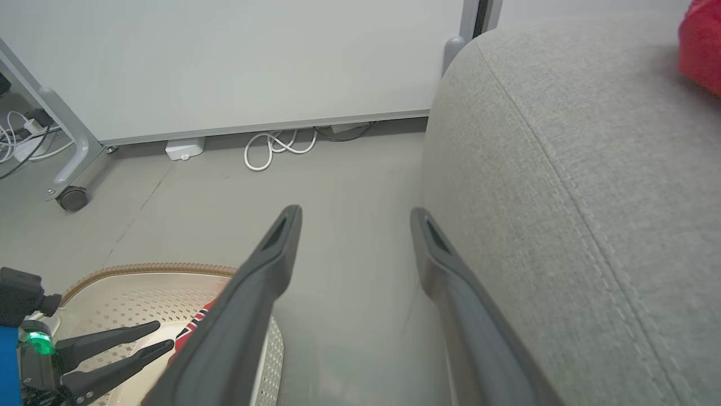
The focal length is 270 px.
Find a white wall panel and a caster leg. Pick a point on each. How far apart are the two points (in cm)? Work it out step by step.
White wall panel: at (253, 56), depth: about 56.9 cm
Caster leg: at (70, 194), depth: about 63.6 cm
Offset across the image: about 55.8 cm
Depth offset = 63.6 - 56.9 = 6.7 cm
Total distance = sqrt(offset across the image^2 + depth offset^2) = sqrt(55.8^2 + 6.7^2) = 56.2 cm
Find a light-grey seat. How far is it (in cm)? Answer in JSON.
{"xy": [591, 170], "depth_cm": 14.1}
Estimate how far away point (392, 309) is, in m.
0.438
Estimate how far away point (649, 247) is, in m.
0.109
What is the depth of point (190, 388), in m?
0.050
